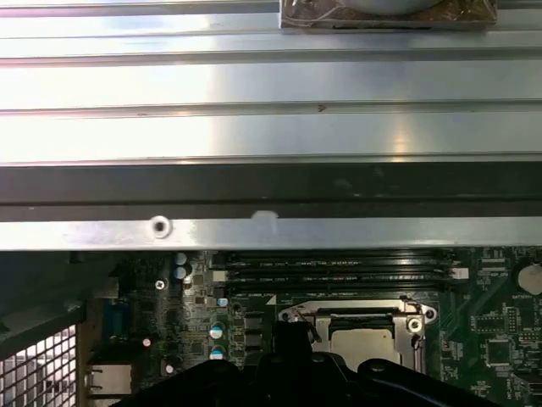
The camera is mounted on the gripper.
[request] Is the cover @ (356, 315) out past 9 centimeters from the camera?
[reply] Yes
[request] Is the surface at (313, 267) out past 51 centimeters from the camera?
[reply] No
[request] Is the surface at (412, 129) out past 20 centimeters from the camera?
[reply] Yes
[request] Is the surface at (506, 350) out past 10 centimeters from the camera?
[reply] Yes
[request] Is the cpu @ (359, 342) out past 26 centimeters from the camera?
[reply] No
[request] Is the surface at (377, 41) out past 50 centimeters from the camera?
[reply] No
